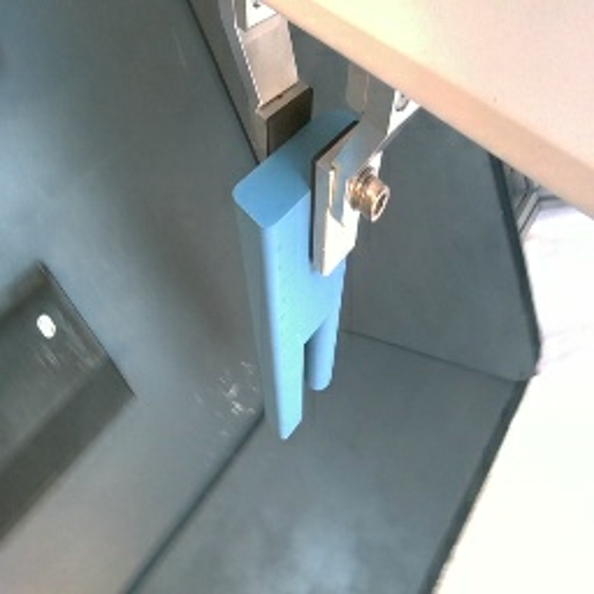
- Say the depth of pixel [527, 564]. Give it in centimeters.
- 38.5 centimeters, roughly.
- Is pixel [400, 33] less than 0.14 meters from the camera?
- Yes
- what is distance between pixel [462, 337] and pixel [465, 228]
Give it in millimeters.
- Looks like 103 millimeters.
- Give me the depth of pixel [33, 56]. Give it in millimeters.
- I'd estimate 284 millimeters.
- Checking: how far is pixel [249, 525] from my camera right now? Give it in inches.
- 14.2 inches or so.
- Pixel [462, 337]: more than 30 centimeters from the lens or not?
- Yes
